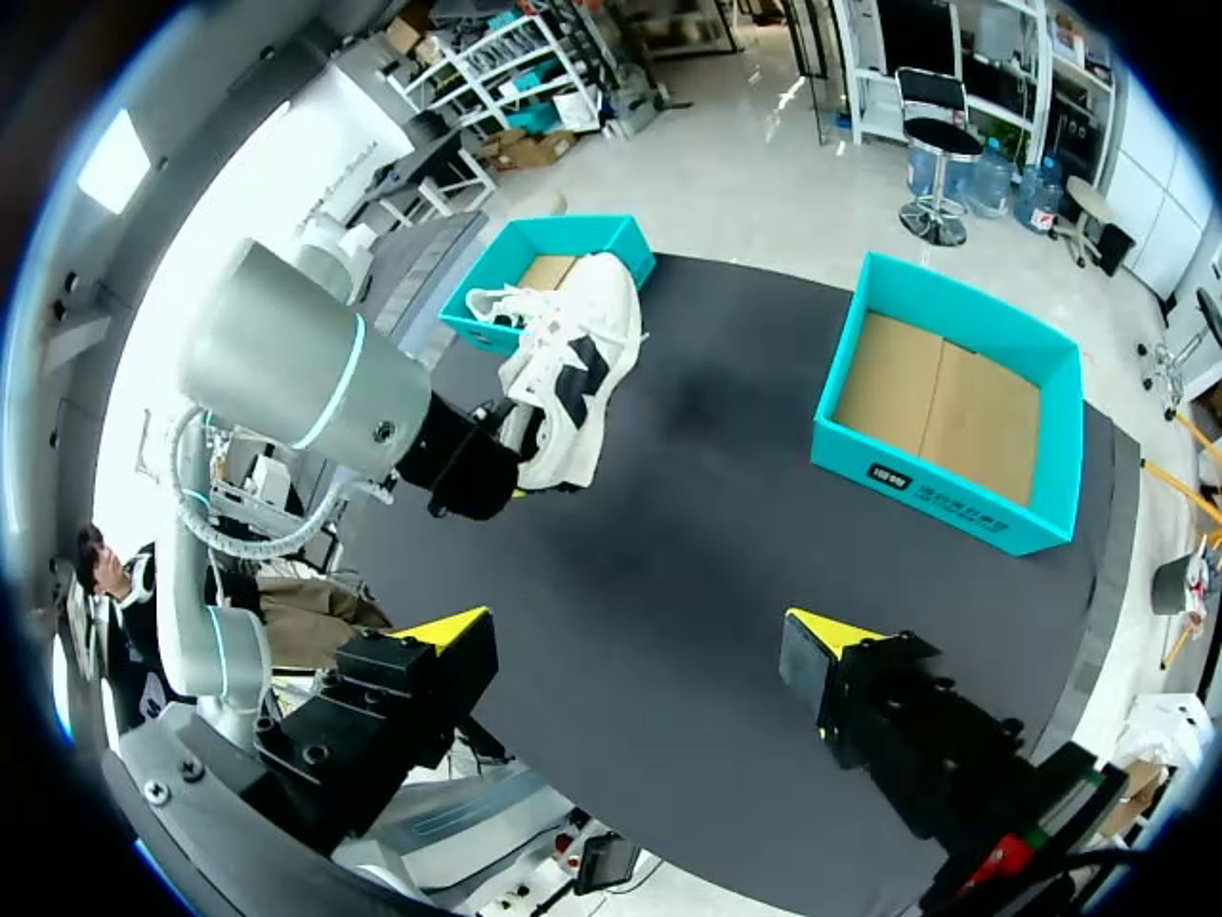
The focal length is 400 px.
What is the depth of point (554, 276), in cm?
85.2
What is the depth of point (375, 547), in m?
0.82
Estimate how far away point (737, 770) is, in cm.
43.5
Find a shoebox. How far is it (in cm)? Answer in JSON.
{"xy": [951, 409], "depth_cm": 46.8}
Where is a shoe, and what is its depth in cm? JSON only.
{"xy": [579, 344], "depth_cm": 40.9}
